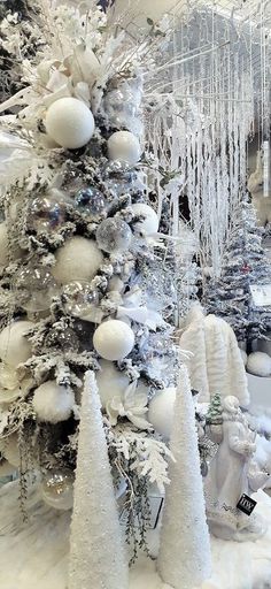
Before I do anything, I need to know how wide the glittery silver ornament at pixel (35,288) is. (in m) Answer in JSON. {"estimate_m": 0.11}
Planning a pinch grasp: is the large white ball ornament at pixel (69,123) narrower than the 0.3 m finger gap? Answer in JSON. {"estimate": true}
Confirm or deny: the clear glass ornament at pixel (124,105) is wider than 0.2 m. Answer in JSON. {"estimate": false}
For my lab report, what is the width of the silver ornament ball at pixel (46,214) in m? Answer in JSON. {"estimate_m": 0.11}
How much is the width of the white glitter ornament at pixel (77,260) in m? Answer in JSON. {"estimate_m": 0.12}
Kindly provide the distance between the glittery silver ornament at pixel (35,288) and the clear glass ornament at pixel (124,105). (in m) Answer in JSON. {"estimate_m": 0.51}
